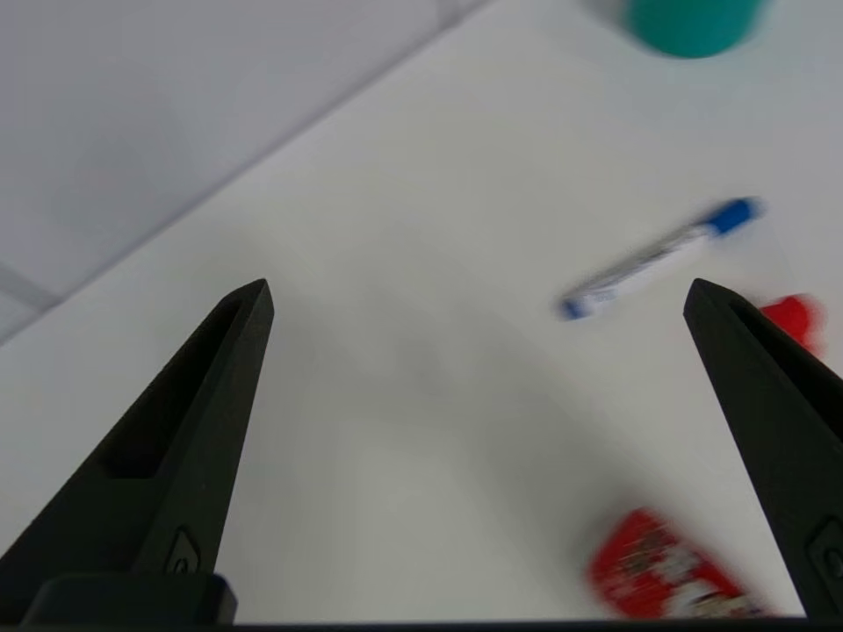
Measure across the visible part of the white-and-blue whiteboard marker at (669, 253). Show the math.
True span ≈ 14.7 cm
Endpoints: (562, 313), (755, 206)
Span in pixels = √((755 − 562)² + (313 − 206)²) = 221 px
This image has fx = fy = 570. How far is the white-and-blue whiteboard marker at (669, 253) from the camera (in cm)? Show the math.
Depth = focal length × true span / span in pixels = 570 × 14.7 / 221 = 37.9 cm
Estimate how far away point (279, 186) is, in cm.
46.0
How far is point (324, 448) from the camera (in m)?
0.367
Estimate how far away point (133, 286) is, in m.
0.442
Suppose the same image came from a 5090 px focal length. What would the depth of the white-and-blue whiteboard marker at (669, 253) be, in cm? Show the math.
Depth = focal length × true span / span in pixels = 5090 × 14.7 / 221 = 338.6 cm
